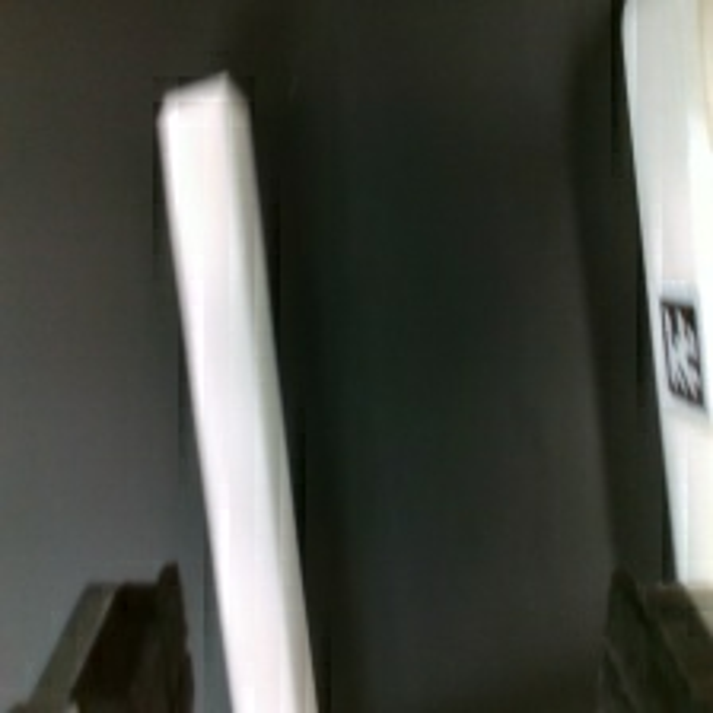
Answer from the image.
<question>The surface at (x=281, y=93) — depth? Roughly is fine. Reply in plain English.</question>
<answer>From the lens, the surface at (x=281, y=93) is about 7 inches away.</answer>
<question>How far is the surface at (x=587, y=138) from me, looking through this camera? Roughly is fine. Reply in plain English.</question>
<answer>The surface at (x=587, y=138) is at a depth of 7 inches.</answer>
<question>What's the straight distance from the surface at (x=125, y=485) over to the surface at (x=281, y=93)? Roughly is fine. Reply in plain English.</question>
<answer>distance from the surface at (x=125, y=485) to the surface at (x=281, y=93) is roughly 4 inches</answer>
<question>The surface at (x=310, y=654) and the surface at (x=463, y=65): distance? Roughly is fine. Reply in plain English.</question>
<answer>The direct distance between the surface at (x=310, y=654) and the surface at (x=463, y=65) works out to 5 inches.</answer>
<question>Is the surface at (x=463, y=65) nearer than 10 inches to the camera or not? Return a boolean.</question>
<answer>True</answer>
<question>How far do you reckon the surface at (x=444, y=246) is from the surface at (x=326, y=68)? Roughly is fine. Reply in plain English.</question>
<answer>The distance from the surface at (x=444, y=246) to the surface at (x=326, y=68) is 2 inches.</answer>
